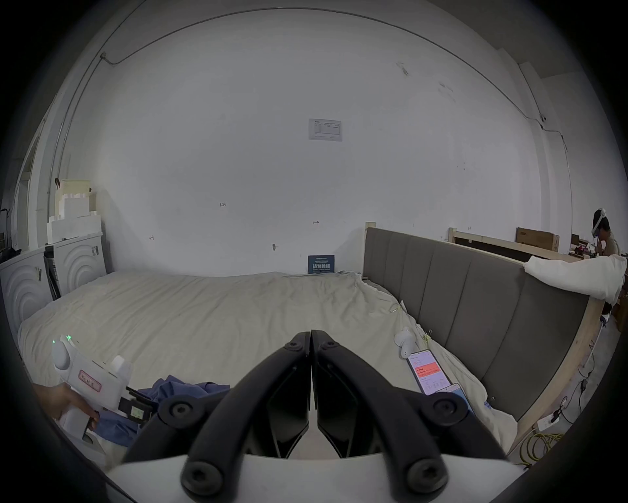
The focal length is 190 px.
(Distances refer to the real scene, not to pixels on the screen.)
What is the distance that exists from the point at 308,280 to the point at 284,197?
533mm

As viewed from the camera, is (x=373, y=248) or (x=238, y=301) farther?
(x=373, y=248)

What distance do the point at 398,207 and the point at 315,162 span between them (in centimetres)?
65.9

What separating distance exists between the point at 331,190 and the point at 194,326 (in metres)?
1.05

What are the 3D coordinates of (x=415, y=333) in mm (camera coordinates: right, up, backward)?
(313, -253, -488)

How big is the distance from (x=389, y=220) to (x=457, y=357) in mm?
1036

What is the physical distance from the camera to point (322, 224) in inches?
47.04

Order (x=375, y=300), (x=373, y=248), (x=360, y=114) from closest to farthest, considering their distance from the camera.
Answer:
(x=375, y=300) → (x=373, y=248) → (x=360, y=114)

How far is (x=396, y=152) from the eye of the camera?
114.7 centimetres

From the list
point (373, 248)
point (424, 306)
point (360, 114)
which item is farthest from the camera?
point (360, 114)

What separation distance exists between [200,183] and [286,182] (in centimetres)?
58.4

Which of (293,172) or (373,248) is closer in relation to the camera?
(373,248)

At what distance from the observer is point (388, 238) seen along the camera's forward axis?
83.4 centimetres

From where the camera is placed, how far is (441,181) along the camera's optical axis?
122.4cm

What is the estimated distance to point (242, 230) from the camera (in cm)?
113.7

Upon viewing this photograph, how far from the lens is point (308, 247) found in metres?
1.21

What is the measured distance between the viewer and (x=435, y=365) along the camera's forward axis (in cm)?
36.1

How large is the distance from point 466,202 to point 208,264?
218.7cm

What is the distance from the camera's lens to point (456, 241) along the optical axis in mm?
1281

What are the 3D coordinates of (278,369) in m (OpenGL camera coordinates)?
(-0.015, -0.048, -0.066)

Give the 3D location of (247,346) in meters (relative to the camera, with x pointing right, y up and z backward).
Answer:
(-0.199, -0.279, -0.482)

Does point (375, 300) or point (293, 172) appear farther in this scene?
point (293, 172)

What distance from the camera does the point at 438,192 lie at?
1239 mm
